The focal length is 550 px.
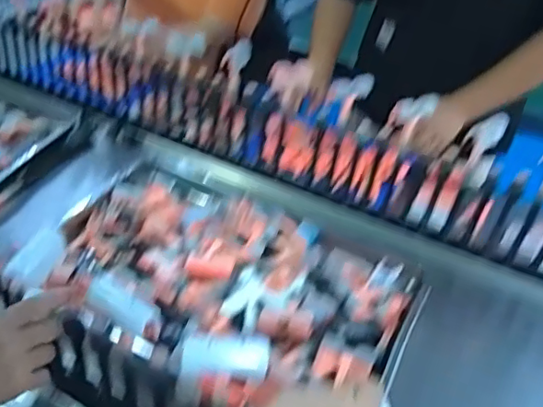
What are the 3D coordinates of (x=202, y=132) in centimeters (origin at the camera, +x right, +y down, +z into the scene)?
(-14.9, -15.5, 119.2)

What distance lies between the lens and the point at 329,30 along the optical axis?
50.25 inches

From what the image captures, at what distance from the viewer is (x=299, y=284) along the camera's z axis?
88.7 centimetres

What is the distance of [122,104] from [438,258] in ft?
2.490

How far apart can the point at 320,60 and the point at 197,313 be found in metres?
0.717

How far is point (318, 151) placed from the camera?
1.087 m

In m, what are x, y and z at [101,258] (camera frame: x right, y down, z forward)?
(-0.281, 0.091, 0.898)

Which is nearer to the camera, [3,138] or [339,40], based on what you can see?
[3,138]

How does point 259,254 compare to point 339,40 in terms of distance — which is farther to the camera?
point 339,40

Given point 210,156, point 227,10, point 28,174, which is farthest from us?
point 227,10

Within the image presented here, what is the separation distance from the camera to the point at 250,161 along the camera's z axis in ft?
3.826

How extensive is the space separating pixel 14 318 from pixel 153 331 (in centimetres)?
12.6

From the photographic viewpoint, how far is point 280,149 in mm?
1129

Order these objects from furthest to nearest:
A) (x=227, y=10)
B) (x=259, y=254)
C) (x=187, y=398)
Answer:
(x=227, y=10) → (x=259, y=254) → (x=187, y=398)

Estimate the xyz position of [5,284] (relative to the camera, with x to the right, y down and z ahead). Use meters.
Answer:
(-0.261, 0.080, 0.525)

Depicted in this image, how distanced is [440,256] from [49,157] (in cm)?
79.2

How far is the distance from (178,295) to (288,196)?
0.392 m

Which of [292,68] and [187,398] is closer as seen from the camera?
[187,398]

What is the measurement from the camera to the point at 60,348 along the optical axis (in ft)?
2.230

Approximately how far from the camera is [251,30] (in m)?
1.430

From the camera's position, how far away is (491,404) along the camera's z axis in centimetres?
110.1

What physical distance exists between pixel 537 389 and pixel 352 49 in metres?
0.842

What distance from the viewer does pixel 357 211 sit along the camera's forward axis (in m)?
1.127
